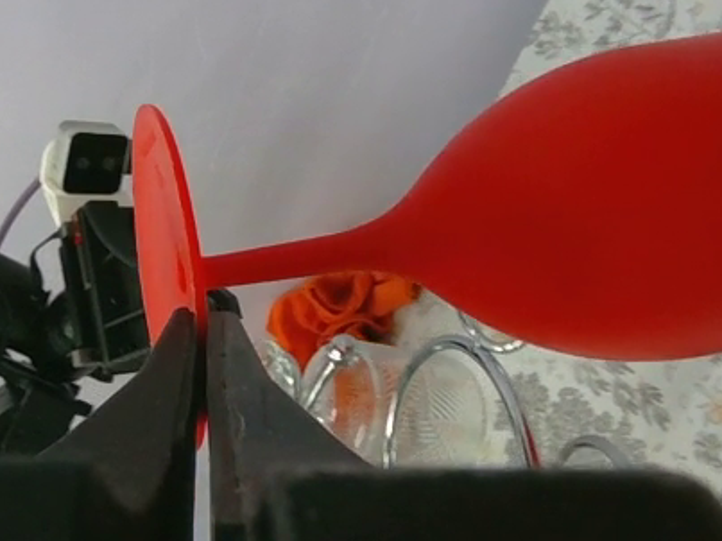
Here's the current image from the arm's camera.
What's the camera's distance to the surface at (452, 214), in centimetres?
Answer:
17.6 centimetres
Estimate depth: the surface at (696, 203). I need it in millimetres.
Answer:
167 millimetres
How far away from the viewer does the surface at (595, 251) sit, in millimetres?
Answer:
169 millimetres
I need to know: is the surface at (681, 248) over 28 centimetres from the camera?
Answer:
nope
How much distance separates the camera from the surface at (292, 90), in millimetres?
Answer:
703 millimetres
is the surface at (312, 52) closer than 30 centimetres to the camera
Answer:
nope
